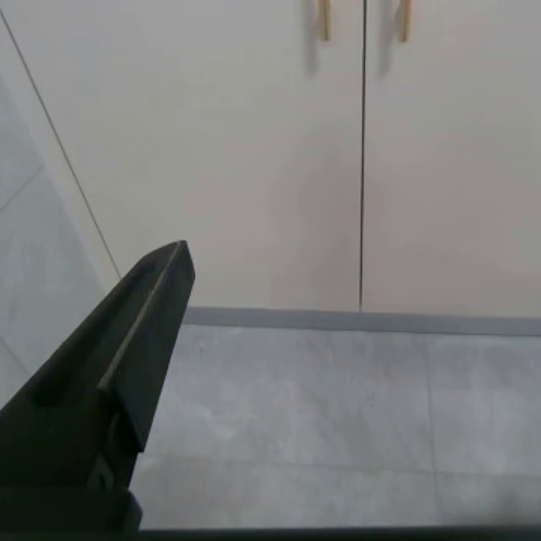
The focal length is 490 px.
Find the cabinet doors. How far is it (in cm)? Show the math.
Location: (236, 151)
Edge pixels: (68, 155), (361, 155)
Size in pixels = 361 - 68 = 293 px
Physical size ≈ 41.0 cm
Distance = focal length * physical size / size in pixels = 490 * 41.0 / 293 = 68.6 cm
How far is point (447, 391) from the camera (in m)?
0.917
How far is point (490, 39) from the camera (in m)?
0.554
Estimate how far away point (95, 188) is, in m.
0.721
